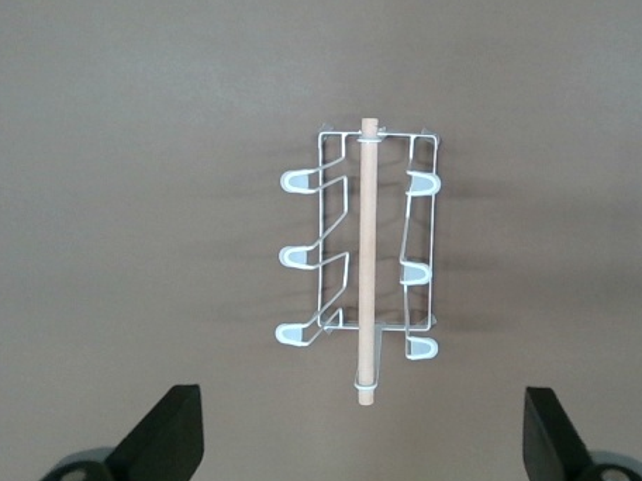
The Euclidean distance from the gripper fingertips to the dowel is 30.5 cm.
